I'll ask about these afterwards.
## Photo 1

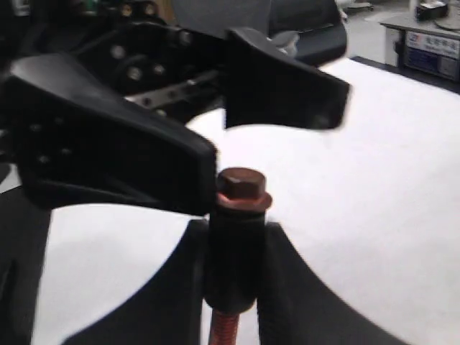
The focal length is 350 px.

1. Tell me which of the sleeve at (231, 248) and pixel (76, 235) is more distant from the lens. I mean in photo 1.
The farther one is pixel (76, 235).
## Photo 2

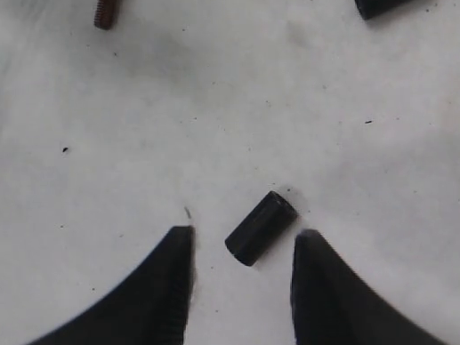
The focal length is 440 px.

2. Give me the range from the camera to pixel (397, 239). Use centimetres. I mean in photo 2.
Roughly 19.4 cm.
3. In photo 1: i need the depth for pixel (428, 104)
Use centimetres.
51.6 cm from the camera.
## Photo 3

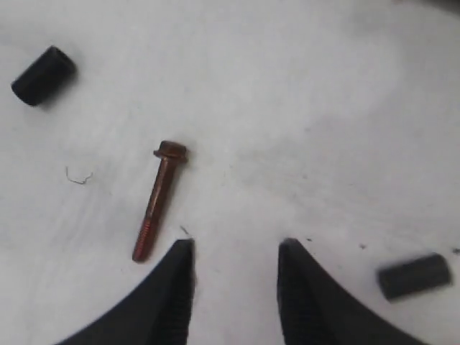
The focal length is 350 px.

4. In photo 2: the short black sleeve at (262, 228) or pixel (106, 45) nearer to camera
The short black sleeve at (262, 228) is closest.
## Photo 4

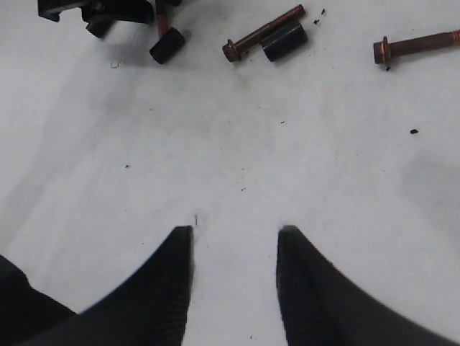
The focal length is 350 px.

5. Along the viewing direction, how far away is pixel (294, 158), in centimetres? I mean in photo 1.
49.2 cm, roughly.
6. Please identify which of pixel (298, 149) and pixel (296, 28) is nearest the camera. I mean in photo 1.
Pixel (298, 149) is in front.
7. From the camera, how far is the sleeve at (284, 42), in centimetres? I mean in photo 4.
Around 28.0 cm.
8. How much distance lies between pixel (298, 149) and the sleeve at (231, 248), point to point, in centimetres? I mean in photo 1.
Straight line: 41.9 cm.
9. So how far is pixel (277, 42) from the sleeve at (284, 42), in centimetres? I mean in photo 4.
About 0.6 cm, straight-line.
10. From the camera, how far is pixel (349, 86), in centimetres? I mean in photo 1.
Depth: 14.6 cm.
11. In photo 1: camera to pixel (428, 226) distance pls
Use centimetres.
About 33.8 cm.
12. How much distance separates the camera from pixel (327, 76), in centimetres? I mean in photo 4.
It's 27.4 cm away.
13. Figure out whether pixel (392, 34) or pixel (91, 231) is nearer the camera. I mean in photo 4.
Pixel (392, 34) is closer.
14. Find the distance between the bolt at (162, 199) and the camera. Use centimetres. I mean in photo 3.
That's 18.7 cm.
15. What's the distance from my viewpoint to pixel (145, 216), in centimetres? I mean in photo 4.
33.3 cm or so.
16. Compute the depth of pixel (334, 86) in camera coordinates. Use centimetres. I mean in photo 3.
I'd say 18.2 cm.
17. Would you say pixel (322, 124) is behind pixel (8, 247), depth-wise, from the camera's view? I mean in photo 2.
No.
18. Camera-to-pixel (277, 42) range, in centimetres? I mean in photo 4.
28.2 cm or so.
